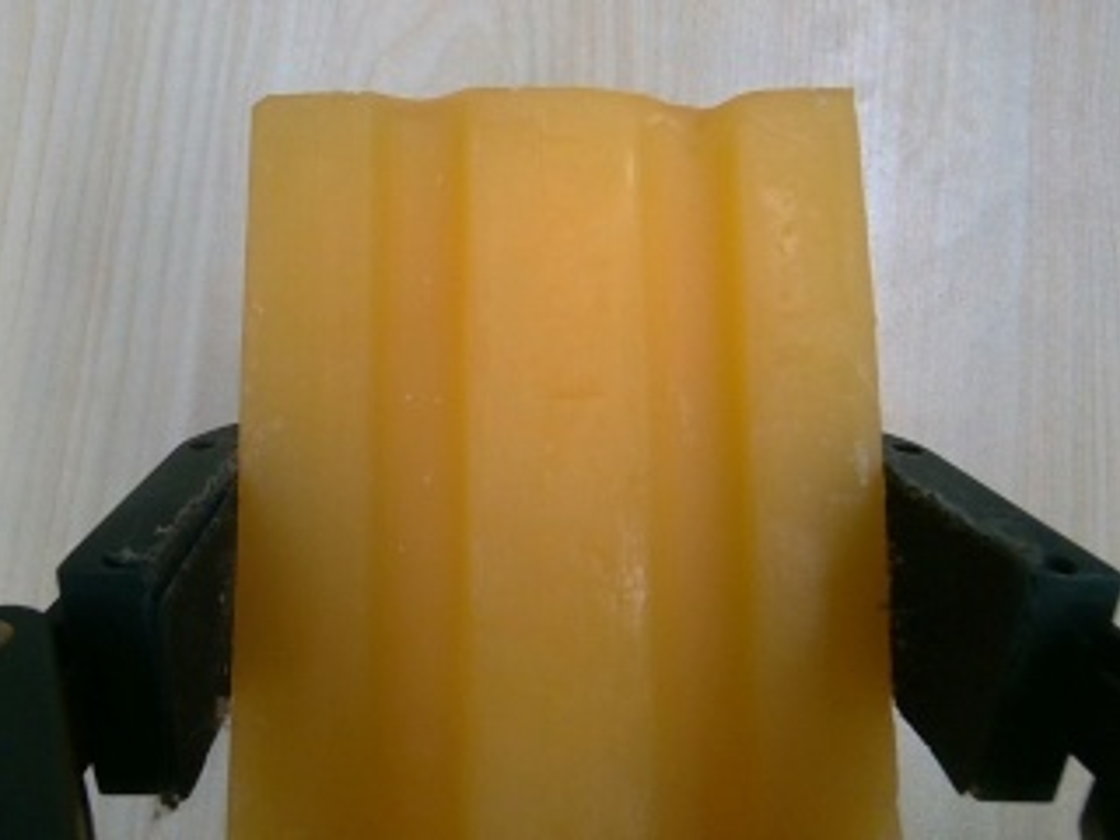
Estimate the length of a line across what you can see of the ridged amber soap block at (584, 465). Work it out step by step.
True size ≈ 6.5 cm
Opposite edges: (243, 465), (876, 465)
Size in pixels = 876 − 243 = 633 px
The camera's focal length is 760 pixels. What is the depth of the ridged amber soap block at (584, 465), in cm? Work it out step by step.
Depth = focal length × true size / size in pixels = 760 × 6.5 / 633 = 7.8 cm
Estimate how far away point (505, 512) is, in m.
0.076
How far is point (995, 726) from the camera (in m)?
0.069
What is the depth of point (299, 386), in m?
0.079
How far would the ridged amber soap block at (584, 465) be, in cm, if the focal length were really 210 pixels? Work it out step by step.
Depth = focal length × true size / size in pixels = 210 × 6.5 / 633 = 2.2 cm
